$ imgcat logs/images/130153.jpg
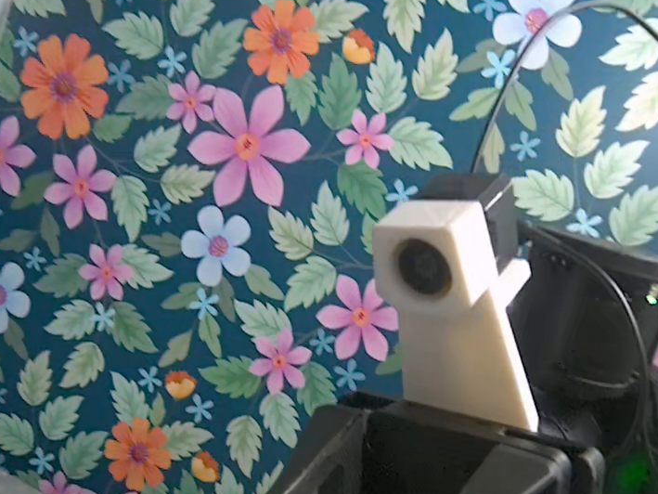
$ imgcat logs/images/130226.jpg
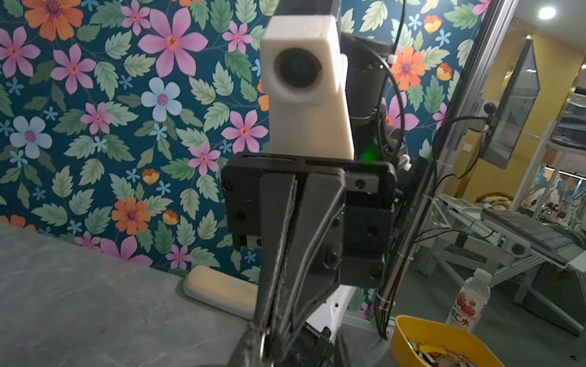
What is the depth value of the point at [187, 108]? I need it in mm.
About 707 mm
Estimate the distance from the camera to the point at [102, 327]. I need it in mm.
About 544 mm
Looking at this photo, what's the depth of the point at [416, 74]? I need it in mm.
About 694 mm
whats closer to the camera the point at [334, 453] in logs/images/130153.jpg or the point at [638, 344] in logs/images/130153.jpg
The point at [334, 453] in logs/images/130153.jpg
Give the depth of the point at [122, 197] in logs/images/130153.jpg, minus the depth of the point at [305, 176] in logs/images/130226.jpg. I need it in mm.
581 mm
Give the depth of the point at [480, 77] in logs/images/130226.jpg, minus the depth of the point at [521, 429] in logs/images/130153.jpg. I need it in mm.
458 mm
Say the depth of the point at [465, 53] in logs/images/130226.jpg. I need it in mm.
About 685 mm
